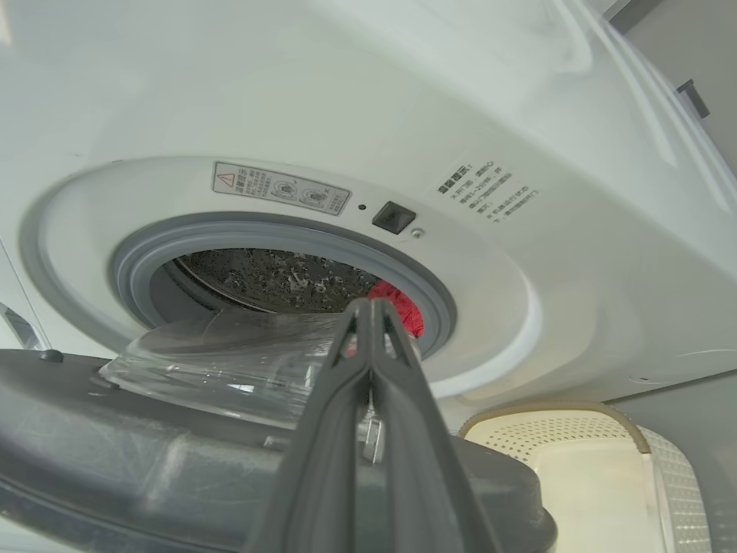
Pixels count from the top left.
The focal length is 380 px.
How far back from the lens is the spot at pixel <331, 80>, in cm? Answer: Estimated at 14.6 cm.
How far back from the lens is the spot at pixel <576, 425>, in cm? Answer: Estimated at 42.3 cm.
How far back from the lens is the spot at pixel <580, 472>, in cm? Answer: Estimated at 48.0 cm.
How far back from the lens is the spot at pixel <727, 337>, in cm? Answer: Estimated at 27.8 cm.
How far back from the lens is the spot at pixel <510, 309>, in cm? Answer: Estimated at 30.0 cm.
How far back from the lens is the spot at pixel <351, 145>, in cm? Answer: Estimated at 17.2 cm.
